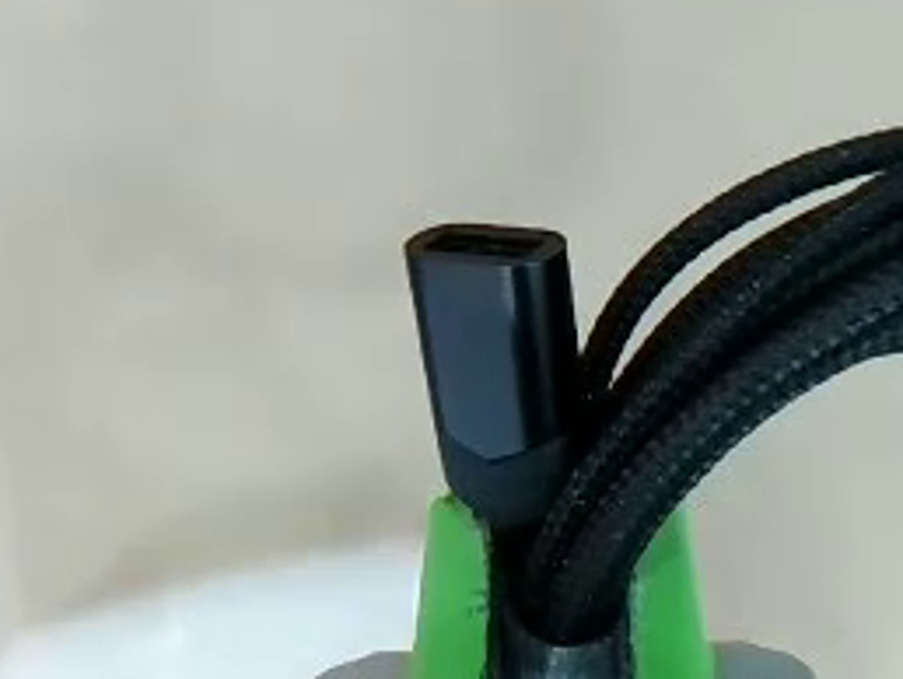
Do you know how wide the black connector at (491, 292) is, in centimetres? 1.6
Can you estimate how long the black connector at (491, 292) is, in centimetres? 3.3
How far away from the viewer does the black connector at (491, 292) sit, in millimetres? 125
